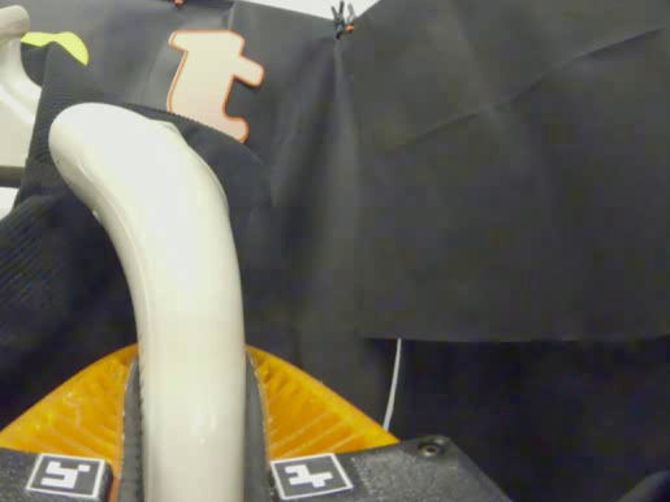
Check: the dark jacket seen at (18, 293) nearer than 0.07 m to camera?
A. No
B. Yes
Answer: A
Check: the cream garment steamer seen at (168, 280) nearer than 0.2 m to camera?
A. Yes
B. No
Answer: A
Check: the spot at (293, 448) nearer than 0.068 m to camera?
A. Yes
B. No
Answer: B
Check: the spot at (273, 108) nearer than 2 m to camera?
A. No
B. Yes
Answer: B
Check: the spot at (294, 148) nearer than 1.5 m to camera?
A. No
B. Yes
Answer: B
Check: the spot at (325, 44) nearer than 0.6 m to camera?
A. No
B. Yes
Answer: A
